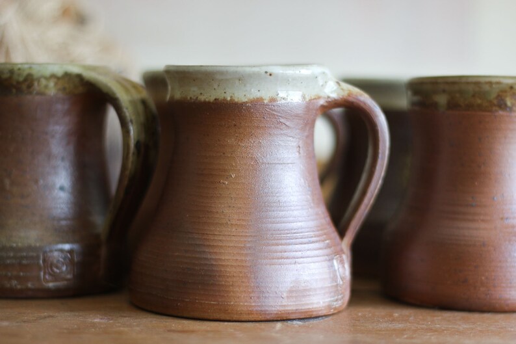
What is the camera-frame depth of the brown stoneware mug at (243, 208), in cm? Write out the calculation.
Opposite edges: (146, 193), (378, 192)
Actual size across the view ≈ 10.0 cm
Size in the image = √((378 − 146)² + (193 − 192)²) = 232 px
Focal length ≈ 1260 px
Depth = focal length × actual size / size in the image = 1260 × 10.0 / 232 = 54.3 cm
